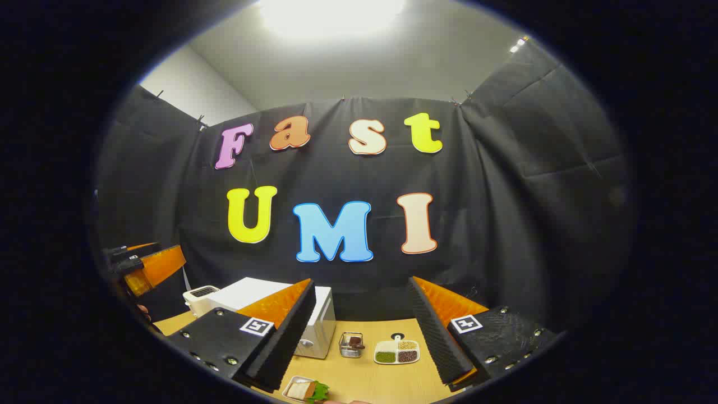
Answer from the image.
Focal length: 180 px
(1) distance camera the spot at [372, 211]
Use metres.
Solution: Roughly 0.767 metres.
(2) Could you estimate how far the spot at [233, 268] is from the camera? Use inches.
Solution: Roughly 27.4 inches.
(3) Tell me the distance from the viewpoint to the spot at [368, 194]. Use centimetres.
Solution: I'd estimate 78.0 centimetres.
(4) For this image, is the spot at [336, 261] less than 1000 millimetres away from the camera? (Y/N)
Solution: Y
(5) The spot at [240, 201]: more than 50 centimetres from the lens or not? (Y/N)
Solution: Y
